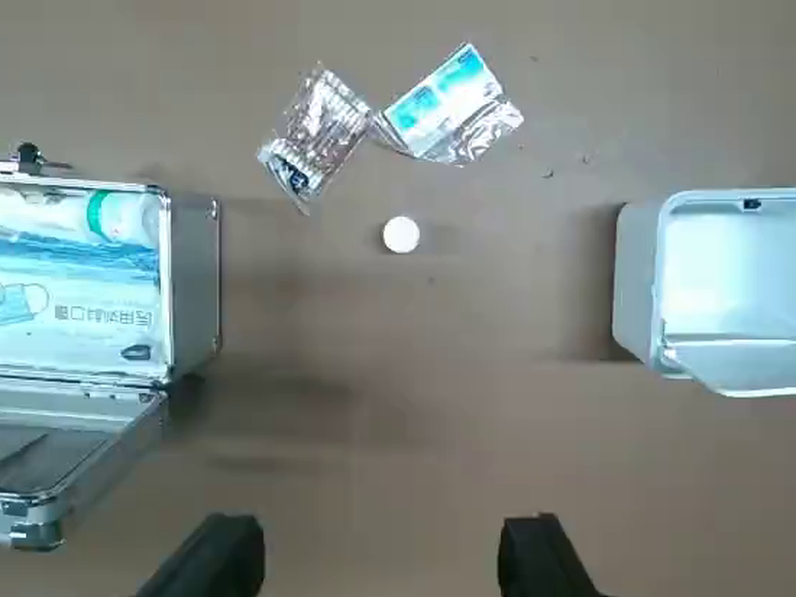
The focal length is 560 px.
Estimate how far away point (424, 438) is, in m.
0.59
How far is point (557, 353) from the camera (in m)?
0.57
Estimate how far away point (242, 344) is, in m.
0.57
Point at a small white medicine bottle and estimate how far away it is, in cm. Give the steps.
Location: (401, 236)
Endpoints: (382, 234), (420, 234)
Span in pixels = 420 - 382 = 38 px
True span: about 3.6 cm
Depth = focal length * true span / span in pixels = 560 * 3.6 / 38 = 53.1 cm
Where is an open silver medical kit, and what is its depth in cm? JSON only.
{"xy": [60, 289], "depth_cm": 44.5}
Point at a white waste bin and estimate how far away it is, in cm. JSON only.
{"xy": [740, 304], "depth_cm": 54.4}
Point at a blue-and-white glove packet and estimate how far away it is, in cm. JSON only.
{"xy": [450, 109], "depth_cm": 51.6}
